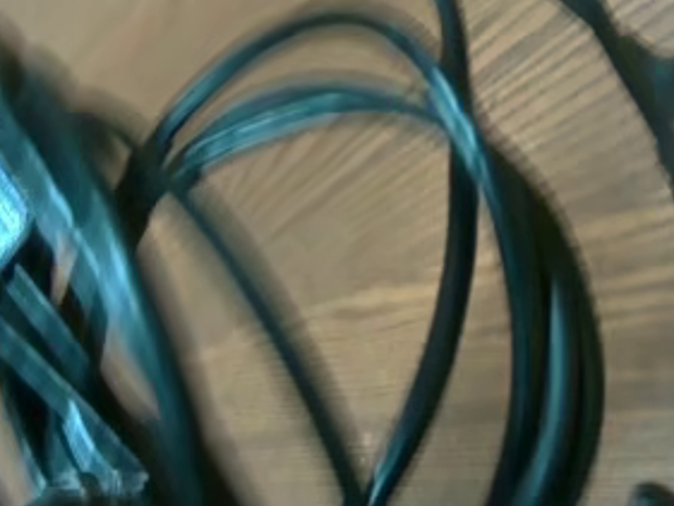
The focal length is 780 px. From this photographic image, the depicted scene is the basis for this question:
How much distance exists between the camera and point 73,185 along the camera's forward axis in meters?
0.115

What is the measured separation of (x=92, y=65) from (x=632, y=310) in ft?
2.320

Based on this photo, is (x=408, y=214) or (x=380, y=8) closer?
(x=408, y=214)

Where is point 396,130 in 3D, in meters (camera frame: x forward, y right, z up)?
(0.446, 0.035, 0.071)

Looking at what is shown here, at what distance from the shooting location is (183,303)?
2.105ft

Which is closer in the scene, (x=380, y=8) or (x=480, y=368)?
(x=480, y=368)

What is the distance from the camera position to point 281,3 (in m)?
0.560

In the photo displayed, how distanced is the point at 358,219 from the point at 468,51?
0.396ft

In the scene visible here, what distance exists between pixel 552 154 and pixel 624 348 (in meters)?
0.096

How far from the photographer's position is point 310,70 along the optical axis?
522 millimetres

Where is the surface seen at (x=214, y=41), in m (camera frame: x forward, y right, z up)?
(0.638, -0.099, 0.173)

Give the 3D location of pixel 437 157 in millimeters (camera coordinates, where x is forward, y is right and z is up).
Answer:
(419, 55, 52)

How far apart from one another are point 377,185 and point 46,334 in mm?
343

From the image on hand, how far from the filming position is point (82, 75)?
0.881 m

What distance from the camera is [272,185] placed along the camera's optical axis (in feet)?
1.800

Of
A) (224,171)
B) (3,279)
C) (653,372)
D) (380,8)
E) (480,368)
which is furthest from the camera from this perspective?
(224,171)

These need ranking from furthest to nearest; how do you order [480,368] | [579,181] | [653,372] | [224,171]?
[224,171] → [480,368] → [579,181] → [653,372]

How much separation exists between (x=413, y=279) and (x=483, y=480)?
0.367ft

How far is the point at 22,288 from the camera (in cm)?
12.5

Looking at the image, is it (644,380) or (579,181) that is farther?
(579,181)

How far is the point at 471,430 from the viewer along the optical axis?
1.259 ft

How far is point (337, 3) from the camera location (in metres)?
0.505

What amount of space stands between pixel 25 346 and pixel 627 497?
266 mm
